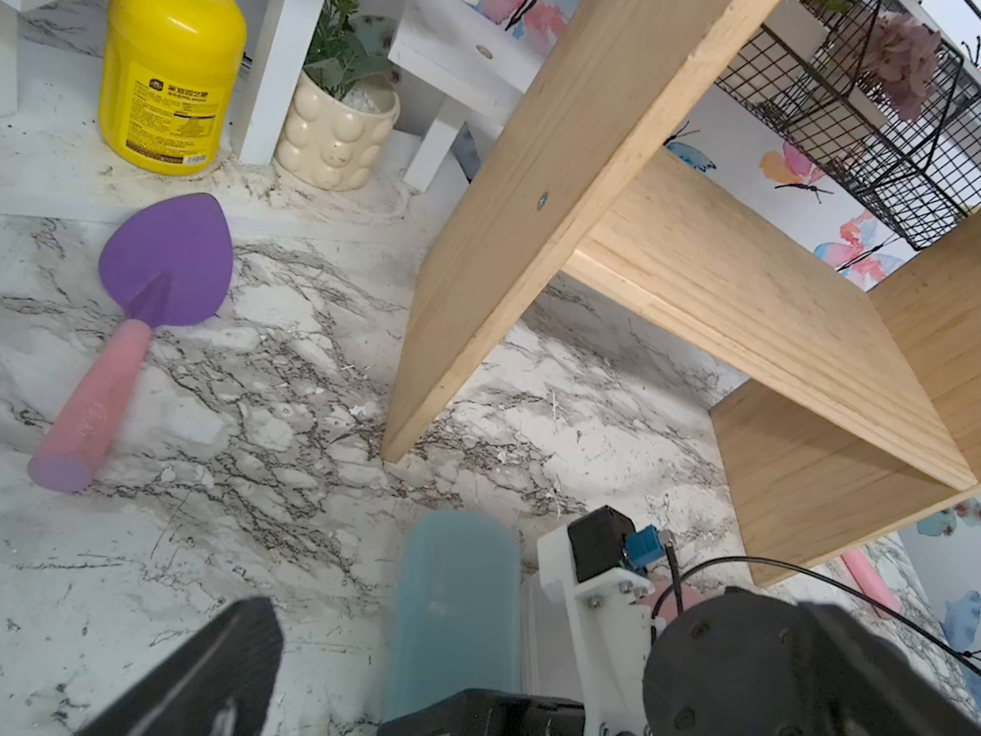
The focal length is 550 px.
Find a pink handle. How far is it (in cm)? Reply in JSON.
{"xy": [72, 452], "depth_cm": 25.8}
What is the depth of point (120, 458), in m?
0.295
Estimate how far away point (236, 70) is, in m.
0.364
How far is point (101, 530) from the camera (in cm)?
27.3
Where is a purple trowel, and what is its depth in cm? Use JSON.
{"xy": [164, 269], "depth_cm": 35.8}
